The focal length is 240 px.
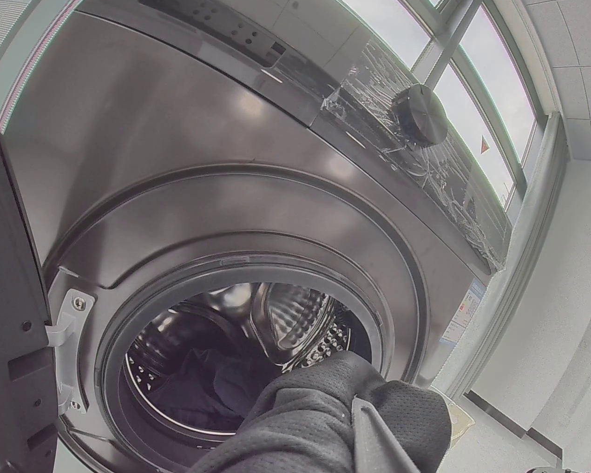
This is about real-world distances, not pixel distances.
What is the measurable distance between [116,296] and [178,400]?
11.37 inches

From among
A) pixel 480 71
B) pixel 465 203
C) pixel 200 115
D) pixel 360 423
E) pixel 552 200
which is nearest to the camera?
pixel 360 423

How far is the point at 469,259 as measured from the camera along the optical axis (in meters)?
0.270

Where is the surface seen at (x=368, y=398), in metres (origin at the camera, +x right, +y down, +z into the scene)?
(0.027, 0.064, 0.079)

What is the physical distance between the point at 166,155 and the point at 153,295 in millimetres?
98

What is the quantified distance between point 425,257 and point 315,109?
7.34 inches

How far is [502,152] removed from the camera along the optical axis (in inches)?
54.81

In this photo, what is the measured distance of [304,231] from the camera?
0.202 m

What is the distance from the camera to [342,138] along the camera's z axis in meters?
0.182

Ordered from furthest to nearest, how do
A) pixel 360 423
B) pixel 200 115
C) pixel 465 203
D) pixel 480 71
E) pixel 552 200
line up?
pixel 552 200
pixel 480 71
pixel 465 203
pixel 200 115
pixel 360 423

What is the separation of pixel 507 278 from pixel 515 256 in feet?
0.618

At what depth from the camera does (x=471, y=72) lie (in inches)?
42.98

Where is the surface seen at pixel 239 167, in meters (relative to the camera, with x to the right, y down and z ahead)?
(-0.040, -0.048, 0.169)

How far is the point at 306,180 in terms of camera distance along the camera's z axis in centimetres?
18.7

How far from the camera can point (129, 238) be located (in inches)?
6.26

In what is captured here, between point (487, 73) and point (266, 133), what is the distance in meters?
1.961

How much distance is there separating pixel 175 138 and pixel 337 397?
0.562 feet

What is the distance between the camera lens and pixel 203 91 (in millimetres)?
149

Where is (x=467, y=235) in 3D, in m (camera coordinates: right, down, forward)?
(0.210, -0.008, 0.252)

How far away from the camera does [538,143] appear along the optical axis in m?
1.479

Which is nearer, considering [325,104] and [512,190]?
[325,104]

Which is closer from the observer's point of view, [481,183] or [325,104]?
[325,104]

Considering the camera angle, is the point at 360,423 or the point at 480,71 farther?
the point at 480,71
